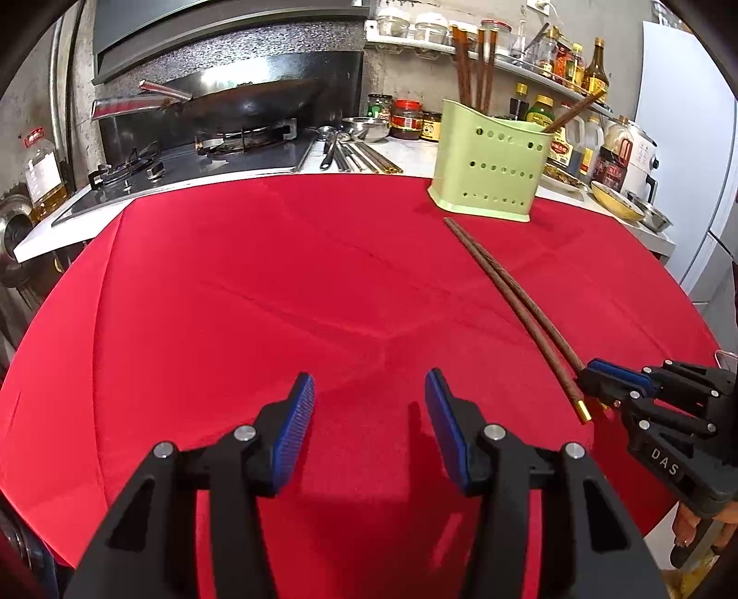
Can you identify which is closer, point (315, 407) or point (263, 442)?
point (263, 442)

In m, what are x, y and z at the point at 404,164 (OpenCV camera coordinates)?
(0.068, -0.273, 0.479)

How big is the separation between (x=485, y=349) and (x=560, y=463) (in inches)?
4.75

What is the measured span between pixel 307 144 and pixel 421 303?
50.8 centimetres

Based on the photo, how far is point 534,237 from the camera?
30.4cm

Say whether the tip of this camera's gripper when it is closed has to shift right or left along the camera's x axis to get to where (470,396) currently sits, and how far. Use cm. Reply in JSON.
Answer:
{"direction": "right", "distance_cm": 6.0}

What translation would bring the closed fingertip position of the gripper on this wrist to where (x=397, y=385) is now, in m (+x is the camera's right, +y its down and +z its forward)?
(0.017, 0.008, 0.027)

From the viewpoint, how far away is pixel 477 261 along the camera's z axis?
0.823 feet

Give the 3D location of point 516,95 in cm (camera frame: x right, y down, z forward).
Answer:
(45.2, -65.4, 58.9)

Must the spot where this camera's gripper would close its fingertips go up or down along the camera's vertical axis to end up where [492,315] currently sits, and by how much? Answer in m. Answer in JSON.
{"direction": "up", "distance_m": 0.031}

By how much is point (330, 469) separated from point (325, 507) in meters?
0.020

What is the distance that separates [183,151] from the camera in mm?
576

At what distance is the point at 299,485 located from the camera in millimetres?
113

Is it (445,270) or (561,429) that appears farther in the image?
(445,270)

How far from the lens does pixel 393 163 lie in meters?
0.479

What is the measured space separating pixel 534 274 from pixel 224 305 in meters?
0.279

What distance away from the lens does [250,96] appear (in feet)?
1.184

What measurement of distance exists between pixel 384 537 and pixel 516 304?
0.625ft

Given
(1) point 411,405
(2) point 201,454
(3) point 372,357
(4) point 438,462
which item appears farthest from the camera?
(3) point 372,357

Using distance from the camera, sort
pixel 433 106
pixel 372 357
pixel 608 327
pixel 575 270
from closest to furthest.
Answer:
pixel 372 357
pixel 608 327
pixel 575 270
pixel 433 106

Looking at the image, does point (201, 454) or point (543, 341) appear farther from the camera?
point (543, 341)

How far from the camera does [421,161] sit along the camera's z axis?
0.512m

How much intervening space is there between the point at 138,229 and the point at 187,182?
0.150 meters

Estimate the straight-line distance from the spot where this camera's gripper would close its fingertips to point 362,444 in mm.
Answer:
32

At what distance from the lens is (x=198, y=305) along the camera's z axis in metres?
0.190

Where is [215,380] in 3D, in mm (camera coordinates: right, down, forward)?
(-91, 42, 148)

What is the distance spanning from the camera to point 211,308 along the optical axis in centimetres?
18.9
